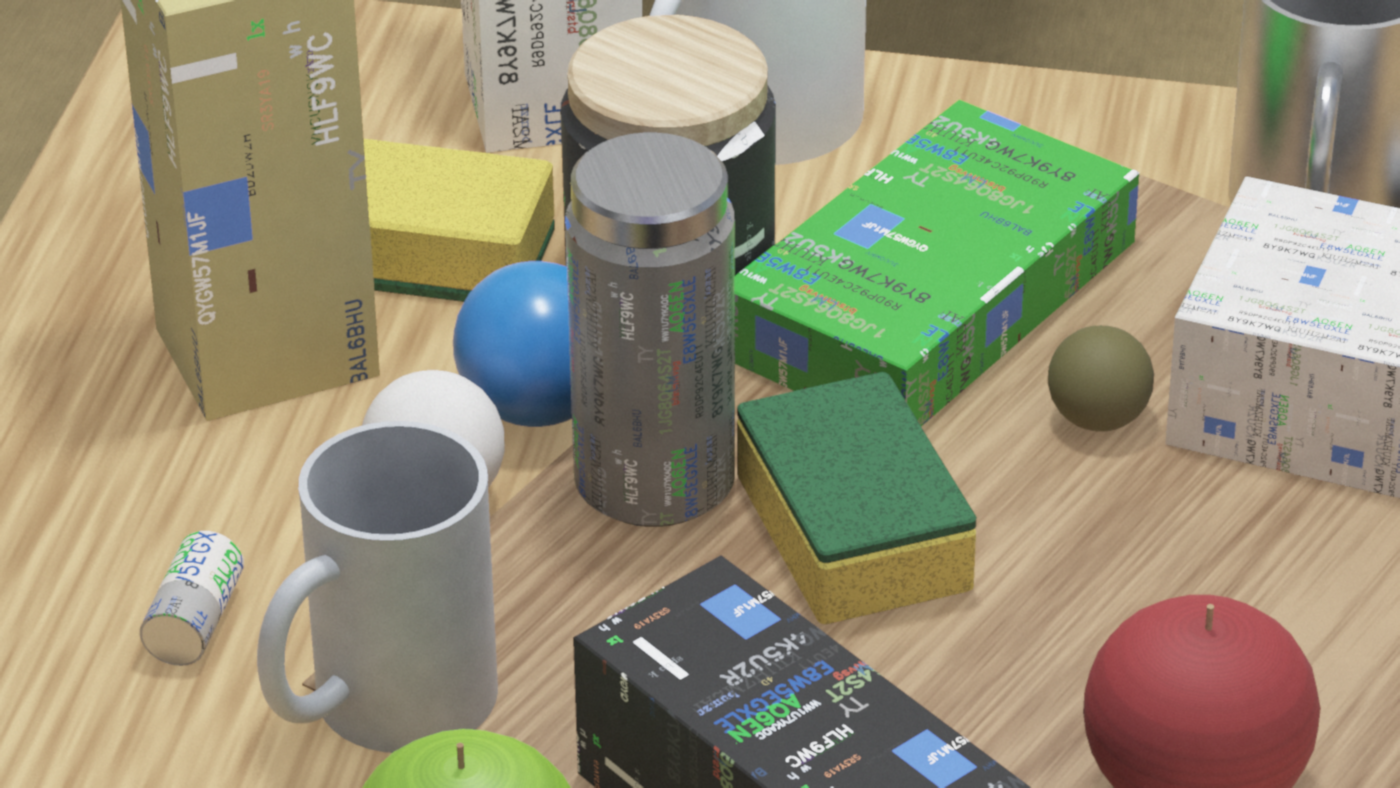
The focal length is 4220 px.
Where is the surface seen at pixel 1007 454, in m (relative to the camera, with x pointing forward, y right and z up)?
(1.691, 0.123, -0.024)

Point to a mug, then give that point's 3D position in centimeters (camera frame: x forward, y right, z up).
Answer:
(390,591), at (150.7, -11.1, -7.1)

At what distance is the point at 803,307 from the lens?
1707mm

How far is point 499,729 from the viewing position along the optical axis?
1.565 metres

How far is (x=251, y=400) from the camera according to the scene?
171.6 cm

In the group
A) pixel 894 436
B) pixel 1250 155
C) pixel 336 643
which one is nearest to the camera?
pixel 336 643

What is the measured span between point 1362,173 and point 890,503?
0.298 metres

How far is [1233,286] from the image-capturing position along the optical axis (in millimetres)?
1669

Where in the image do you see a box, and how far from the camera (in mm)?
(935, 260), 1731 mm

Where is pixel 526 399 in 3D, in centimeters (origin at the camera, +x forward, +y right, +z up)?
(167.1, -6.9, -0.2)

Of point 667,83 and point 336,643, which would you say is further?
point 667,83

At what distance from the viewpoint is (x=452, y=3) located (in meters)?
3.189

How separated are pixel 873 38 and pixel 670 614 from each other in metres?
1.676

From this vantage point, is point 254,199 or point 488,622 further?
point 254,199

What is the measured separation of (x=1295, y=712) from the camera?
4.865ft

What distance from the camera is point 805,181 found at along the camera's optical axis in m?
1.845

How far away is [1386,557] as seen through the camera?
1639 mm

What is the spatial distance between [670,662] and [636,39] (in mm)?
341

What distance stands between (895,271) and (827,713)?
0.999 ft
